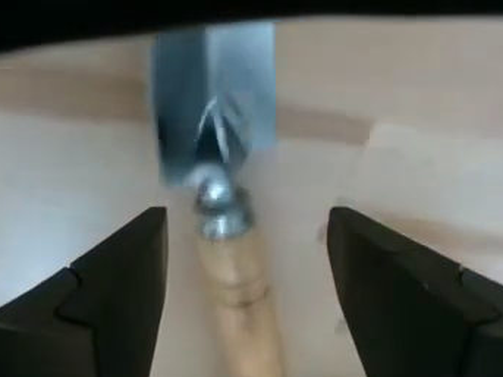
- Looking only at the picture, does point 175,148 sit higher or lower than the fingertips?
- Higher
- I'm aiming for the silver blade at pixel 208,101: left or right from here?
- Left
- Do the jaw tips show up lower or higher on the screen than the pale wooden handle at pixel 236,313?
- Higher
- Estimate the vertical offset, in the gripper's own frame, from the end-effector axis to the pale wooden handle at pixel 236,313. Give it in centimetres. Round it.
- Down by 5 centimetres
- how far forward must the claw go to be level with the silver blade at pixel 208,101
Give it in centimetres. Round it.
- 2 centimetres
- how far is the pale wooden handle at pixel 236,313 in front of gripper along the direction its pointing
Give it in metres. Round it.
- 0.03 metres
